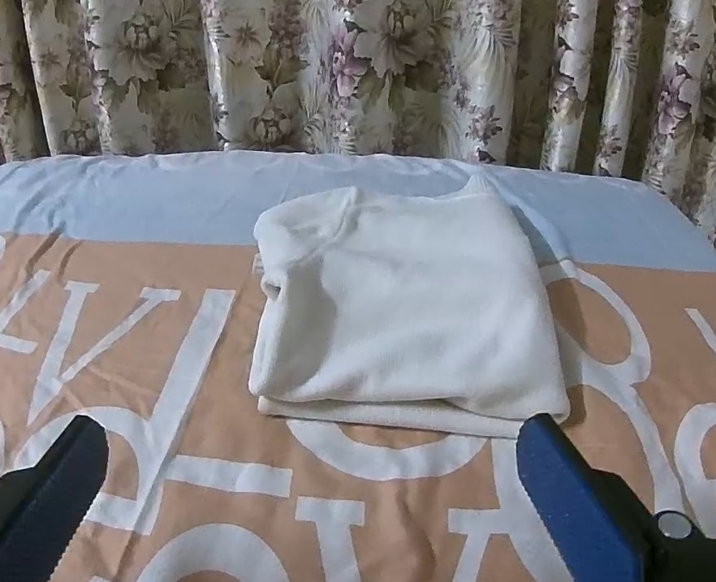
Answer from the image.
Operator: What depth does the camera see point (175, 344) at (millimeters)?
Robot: 336 mm
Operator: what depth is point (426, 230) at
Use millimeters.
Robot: 382 mm
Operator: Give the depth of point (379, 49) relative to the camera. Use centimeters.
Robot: 68.3 cm
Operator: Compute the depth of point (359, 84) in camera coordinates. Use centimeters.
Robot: 70.1 cm
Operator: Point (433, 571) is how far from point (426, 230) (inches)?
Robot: 9.8 in
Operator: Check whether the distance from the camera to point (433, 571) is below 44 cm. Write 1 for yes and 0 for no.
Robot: 1
